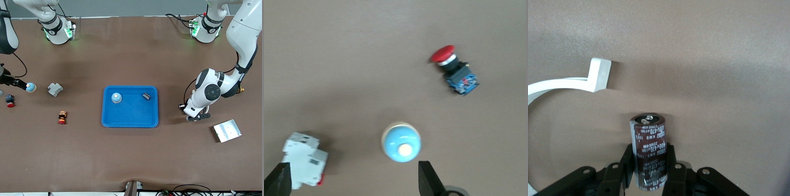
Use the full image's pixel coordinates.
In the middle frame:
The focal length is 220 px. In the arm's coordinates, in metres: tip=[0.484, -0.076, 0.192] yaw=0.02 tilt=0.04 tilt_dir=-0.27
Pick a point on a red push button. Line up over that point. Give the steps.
Red push button: pixel (454, 69)
Going straight down, the gripper lands at: (356, 107)
Error right in the image ≈ 0.152 m
Error up in the image ≈ 0.064 m
Image right, in the arm's axes = (cos(yaw), sin(yaw)) = (cos(0.02), sin(0.02)) = (1.000, 0.020)
Image up, in the arm's axes = (-sin(yaw), cos(yaw)) = (-0.020, 1.000)
Move = error right × image right + error up × image up = 0.152 × (1.000, 0.020) + 0.064 × (-0.020, 1.000) = (0.151, 0.067) m
Goal = tip + move = (0.484, -0.076) + (0.151, 0.067) = (0.635, -0.009) m
Length of the move = √(0.151² + 0.067²) = 0.165 m
Lined up before moving (within 0.02 m)? 0.165 ≥ 0.02, so no
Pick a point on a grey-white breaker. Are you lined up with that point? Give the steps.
Grey-white breaker: pixel (305, 159)
Going straight down, the gripper lands at: (356, 107)
Error right in the image ≈ -0.079 m
Error up in the image ≈ -0.073 m
Image right, in the arm's axes = (cos(yaw), sin(yaw)) = (cos(0.02), sin(0.02)) = (1.000, 0.020)
Image up, in the arm's axes = (-sin(yaw), cos(yaw)) = (-0.020, 1.000)
Move = error right × image right + error up × image up = -0.079 × (1.000, 0.020) + (-0.073) × (-0.020, 1.000) = (-0.078, -0.075) m
Goal = tip + move = (0.484, -0.076) + (-0.078, -0.075) = (0.406, -0.151) m
Length of the move = √((-0.078)² + (-0.075)²) = 0.108 m
Lined up (within 0.02 m)? 0.108 ≥ 0.02, so no
